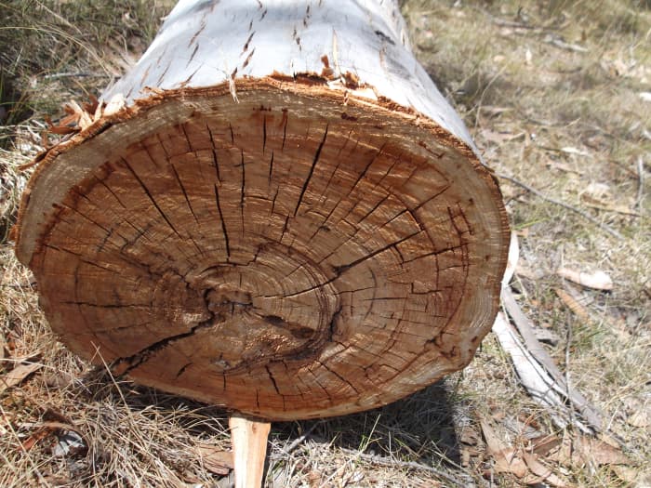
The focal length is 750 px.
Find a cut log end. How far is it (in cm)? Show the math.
Pixel: (270, 248)
Opposite edges: (20, 230), (504, 263)
Apparent span = √((504 − 20)² + (263 − 230)²) = 485 px
Actual span ≈ 50.0 cm
Depth = focal length × actual span ÷ apparent span = 750 × 50.0 ÷ 485 = 77.3 cm
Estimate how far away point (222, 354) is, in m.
0.864
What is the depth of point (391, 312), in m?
0.813
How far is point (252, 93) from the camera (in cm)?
68.8
